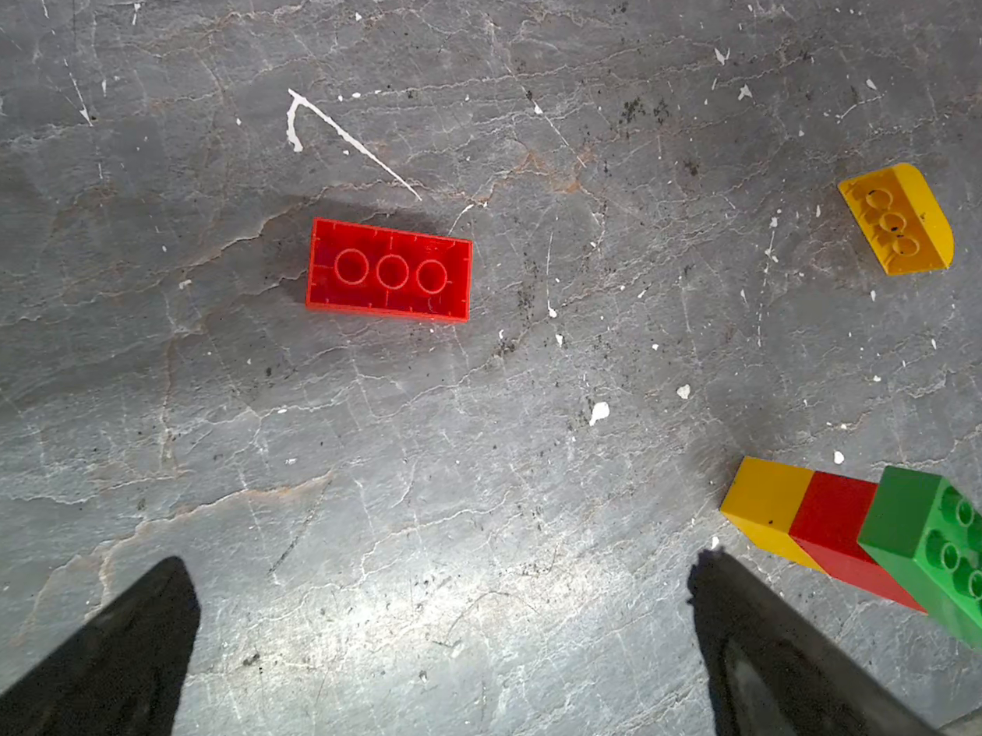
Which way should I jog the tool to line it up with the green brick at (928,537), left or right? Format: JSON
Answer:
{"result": "right"}
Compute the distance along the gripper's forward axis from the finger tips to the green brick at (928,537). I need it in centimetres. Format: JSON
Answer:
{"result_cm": 6.4}
